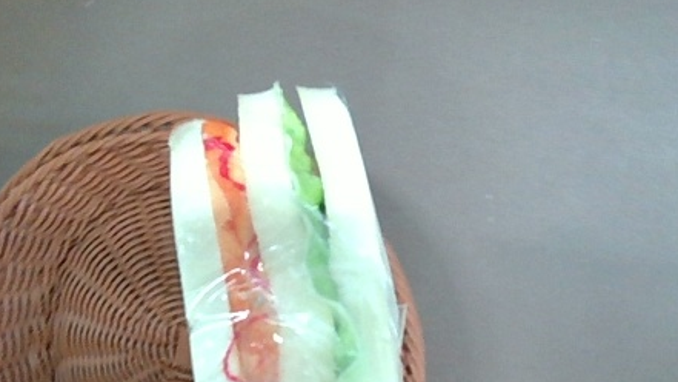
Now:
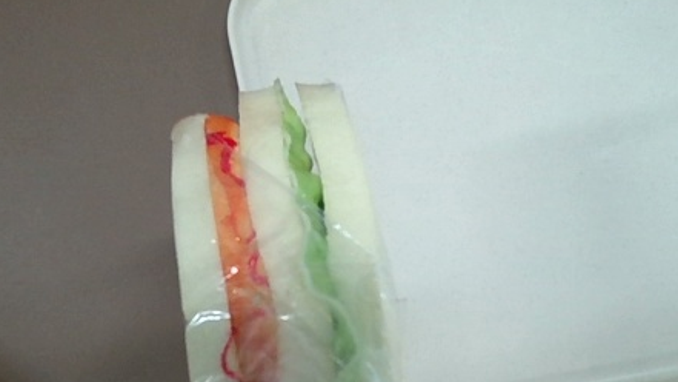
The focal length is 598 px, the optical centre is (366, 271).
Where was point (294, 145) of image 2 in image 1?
moved
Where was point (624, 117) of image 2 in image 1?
out of view
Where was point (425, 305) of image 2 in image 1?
out of view
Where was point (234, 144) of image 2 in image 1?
moved
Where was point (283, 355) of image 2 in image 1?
moved
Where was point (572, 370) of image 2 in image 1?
out of view
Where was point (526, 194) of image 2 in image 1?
out of view
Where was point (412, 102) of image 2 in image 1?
out of view
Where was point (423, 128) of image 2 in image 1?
out of view
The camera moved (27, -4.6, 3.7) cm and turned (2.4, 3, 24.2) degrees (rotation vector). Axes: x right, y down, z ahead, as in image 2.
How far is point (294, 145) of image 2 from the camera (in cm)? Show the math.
Match in image 1: it moved, so can't triangulate
Estimated depth ≈ 13.5 cm
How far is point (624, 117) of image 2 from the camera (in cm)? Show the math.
Match in image 1: out of view, so can't triangulate
Estimated depth ≈ 32.6 cm
